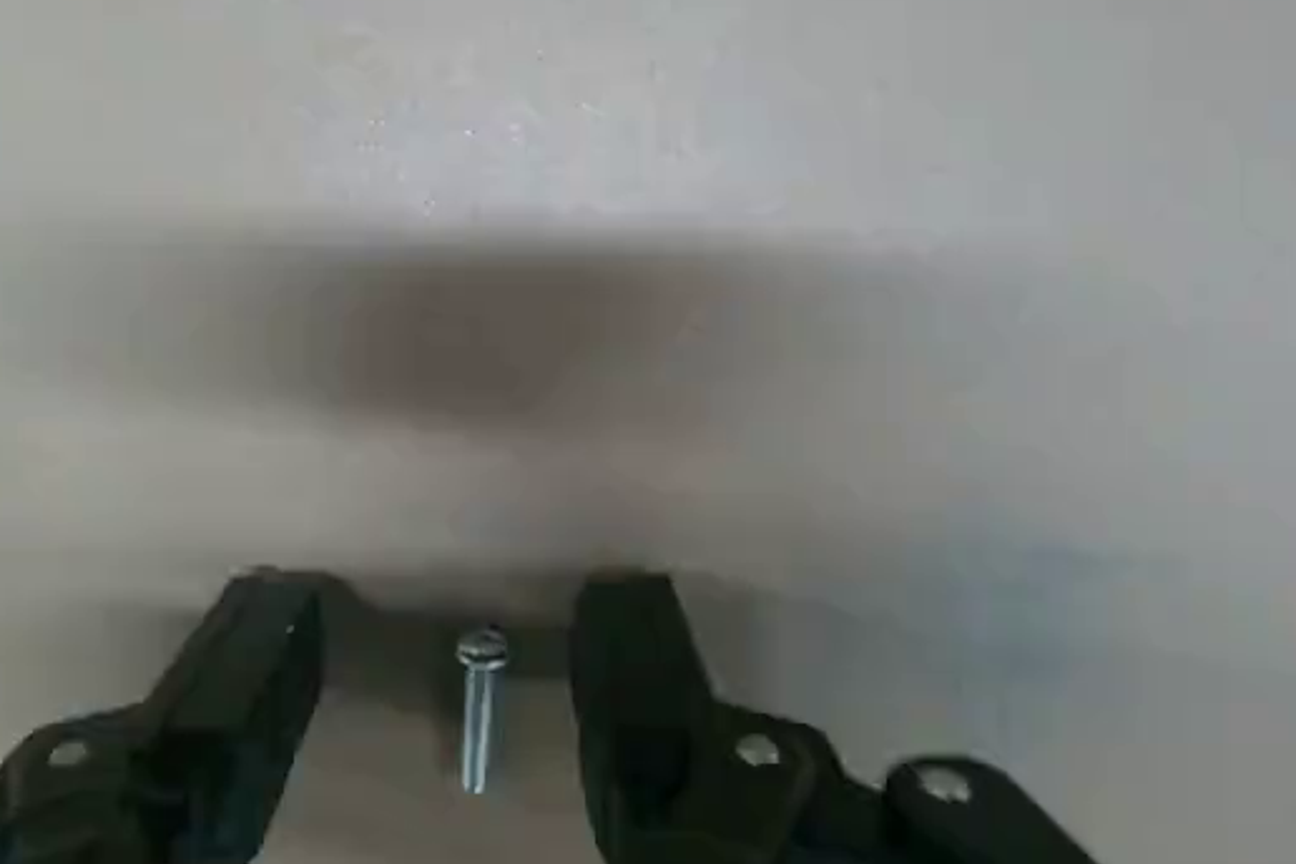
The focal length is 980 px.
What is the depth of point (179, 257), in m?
0.159
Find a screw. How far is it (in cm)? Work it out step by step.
Pixel: (483, 704)
Edge pixels: (482, 629), (482, 792)
Size in the image = 792 - 629 = 163 px
Real size ~ 2.9 cm
Distance = focal length * real size / size in the image = 980 * 2.9 / 163 = 17.4 cm
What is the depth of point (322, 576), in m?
0.163
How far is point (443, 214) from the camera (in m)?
0.157
